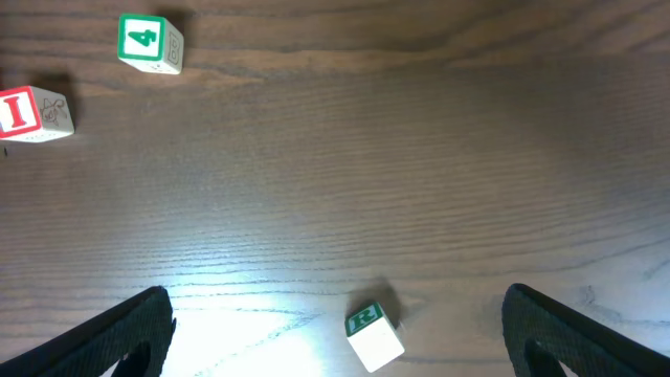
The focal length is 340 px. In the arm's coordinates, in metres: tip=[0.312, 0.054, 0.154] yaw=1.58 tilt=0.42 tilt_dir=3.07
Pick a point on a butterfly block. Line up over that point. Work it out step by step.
Butterfly block: at (36, 118)
Spot straight below the gripper: (324, 230)
Gap right in the image ≈ -0.189 m
Gap up in the image ≈ 0.077 m
Image right, in the arm's axes = (cos(yaw), sin(yaw)) = (cos(1.58), sin(1.58)) = (-0.009, 1.000)
Image up, in the arm's axes = (-sin(yaw), cos(yaw)) = (-1.000, -0.009)
Move = gap right · image right + gap up · image up = -0.189 · (-0.009, 1.000) + 0.077 · (-1.000, -0.009) = (-0.075, -0.190) m
New position = tip + move = (0.312, 0.054) + (-0.075, -0.190) = (0.237, -0.136) m
Length of the move = √((-0.075)² + (-0.190)²) = 0.204 m
Lined up to begin with (within 0.02 m)? 0.204 ≥ 0.02, so no
